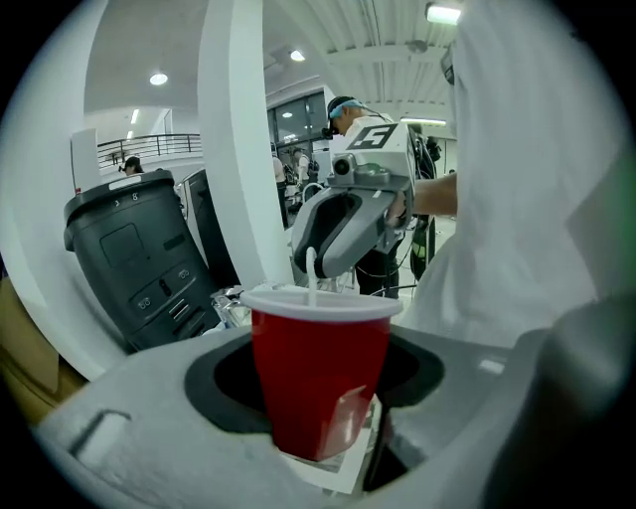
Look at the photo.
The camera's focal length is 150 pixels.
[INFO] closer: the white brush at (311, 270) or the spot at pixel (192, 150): The white brush at (311, 270)
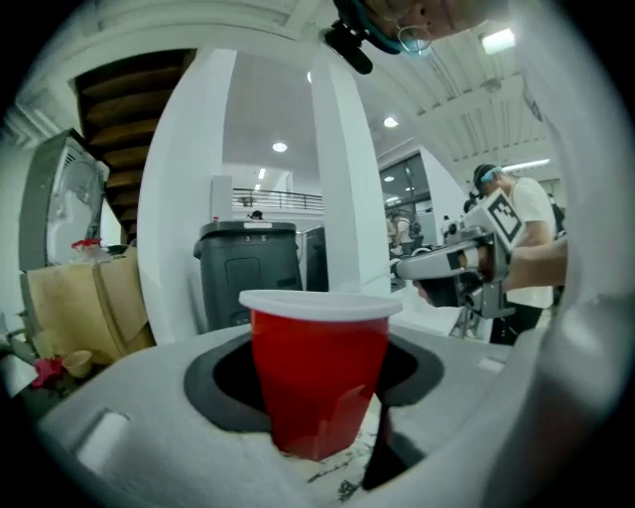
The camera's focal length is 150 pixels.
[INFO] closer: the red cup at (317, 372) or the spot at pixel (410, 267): The red cup at (317, 372)
